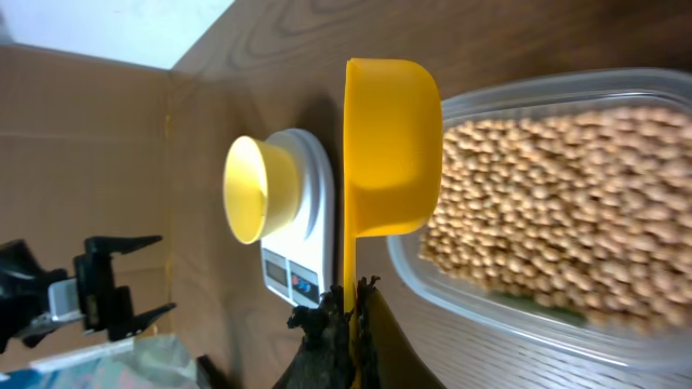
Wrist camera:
How far off is the spot at (145, 268) from whoever took this picture? -> around 106.9 cm
Depth of the spot at (119, 271) from the viewer? -> around 103.0 cm
What's the camera depth reading for the spot at (604, 322)? -> around 14.7 cm
Of the spot at (355, 370) and the spot at (338, 135), which is a longer way from the camera? -> the spot at (338, 135)
